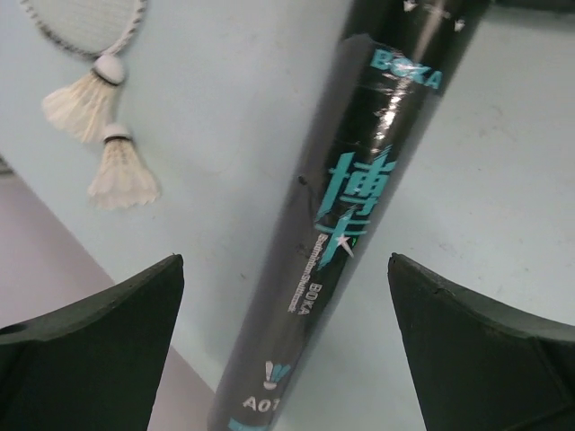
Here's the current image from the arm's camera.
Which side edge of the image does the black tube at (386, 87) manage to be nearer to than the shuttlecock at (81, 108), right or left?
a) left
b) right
b)
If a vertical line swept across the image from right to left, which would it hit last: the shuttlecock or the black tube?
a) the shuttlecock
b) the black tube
a)
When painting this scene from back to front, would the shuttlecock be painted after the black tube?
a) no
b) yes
a)
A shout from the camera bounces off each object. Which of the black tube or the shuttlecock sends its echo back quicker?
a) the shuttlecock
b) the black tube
b)
